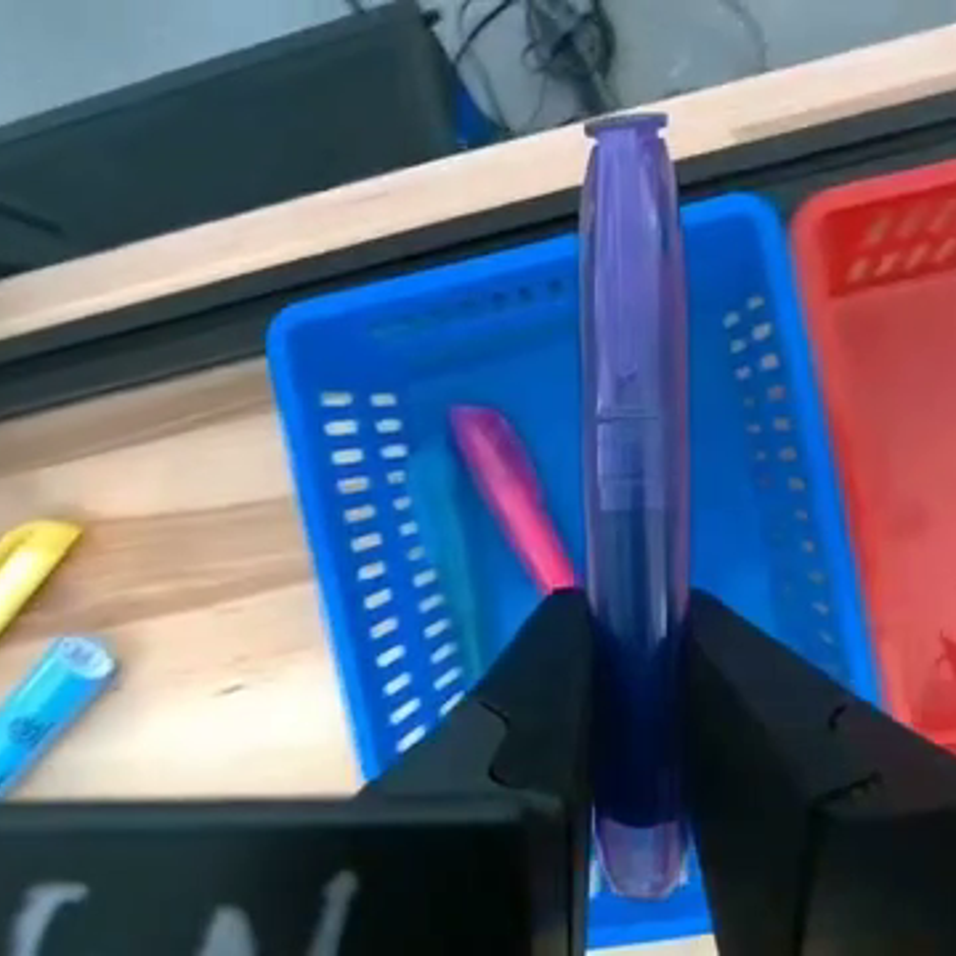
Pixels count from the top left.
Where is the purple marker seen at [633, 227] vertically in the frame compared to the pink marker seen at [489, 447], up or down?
up

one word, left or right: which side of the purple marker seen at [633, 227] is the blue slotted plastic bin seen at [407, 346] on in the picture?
left

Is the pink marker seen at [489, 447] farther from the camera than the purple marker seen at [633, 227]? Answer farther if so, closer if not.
farther

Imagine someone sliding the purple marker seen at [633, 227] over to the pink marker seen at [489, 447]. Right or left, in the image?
left

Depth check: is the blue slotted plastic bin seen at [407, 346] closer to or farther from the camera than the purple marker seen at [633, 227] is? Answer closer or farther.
farther

